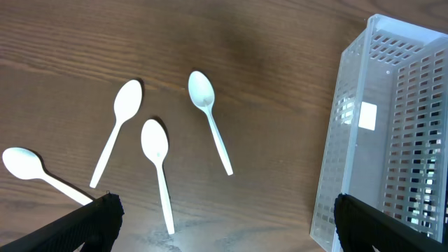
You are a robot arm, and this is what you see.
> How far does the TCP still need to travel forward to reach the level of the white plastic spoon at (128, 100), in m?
approx. 0.257 meters
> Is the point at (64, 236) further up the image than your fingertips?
no
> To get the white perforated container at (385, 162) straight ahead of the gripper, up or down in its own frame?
down
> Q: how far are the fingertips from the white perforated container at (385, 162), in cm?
approx. 38.5 centimeters
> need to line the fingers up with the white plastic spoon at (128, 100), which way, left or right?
left
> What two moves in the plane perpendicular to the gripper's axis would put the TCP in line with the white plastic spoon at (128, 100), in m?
left 0.148 meters and down 0.044 meters
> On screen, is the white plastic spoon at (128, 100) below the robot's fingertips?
no
